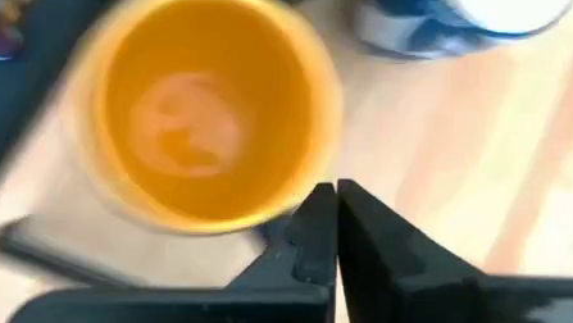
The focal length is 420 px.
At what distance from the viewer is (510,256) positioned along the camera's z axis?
1.578 ft

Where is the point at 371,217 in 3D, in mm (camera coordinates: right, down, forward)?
(17, 11, 81)

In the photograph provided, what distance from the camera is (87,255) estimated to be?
36.6 cm

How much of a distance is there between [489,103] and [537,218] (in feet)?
0.499

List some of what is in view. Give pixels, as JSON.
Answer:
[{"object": "orange-yellow mug", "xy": [203, 117]}]

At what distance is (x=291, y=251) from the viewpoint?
0.224 ft

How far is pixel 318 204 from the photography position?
8.9 centimetres

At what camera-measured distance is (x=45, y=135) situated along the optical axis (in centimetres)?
35.4

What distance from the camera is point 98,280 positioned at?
1.206ft

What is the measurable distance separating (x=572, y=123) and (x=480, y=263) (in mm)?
211

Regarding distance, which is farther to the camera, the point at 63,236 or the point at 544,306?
the point at 63,236

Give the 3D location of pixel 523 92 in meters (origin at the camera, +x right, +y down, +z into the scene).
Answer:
(0.281, -0.081, 0.477)

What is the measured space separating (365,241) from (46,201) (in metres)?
0.360

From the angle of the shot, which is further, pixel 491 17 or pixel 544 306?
pixel 491 17

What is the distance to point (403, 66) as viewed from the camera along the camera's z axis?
1.433 feet

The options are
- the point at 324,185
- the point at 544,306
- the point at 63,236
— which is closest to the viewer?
the point at 544,306

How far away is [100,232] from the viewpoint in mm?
367

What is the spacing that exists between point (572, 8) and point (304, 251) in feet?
1.926
